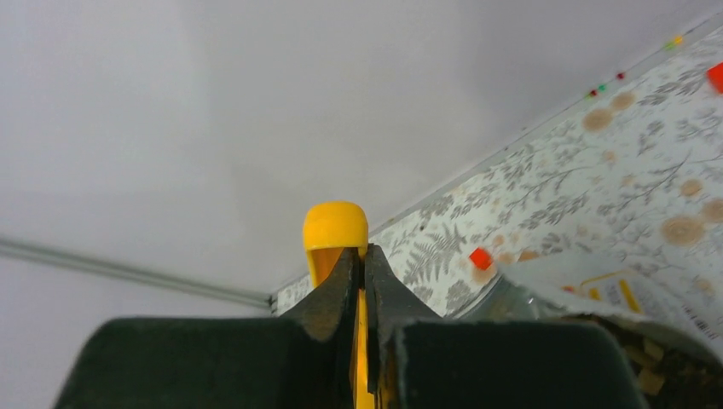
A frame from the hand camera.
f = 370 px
Compared with pixel [256, 264], is pixel [296, 74] closer to the camera? Return a boolean.
Answer:
True
Quick sanity check: pixel [8, 181] more than 33 centimetres out from the camera? Return a boolean.
Answer:
True
how far away is pixel [504, 114] from the camera in this shot
Answer:
About 61.6 centimetres.
Find the depth of pixel [276, 113].
Answer:
About 55.3 centimetres.
What is the distance between pixel [8, 181] and pixel [256, 264], measured point to point?
Answer:
About 48.5 centimetres.
27 centimetres — is pixel [169, 72] closer than that to the camera? Return a boolean.
Answer:
False
Determine the distance from pixel [451, 122] to pixel [504, 114].
Answer:
About 9.1 centimetres.
Depth to pixel [451, 122], please.
Answer:
About 61.4 centimetres.
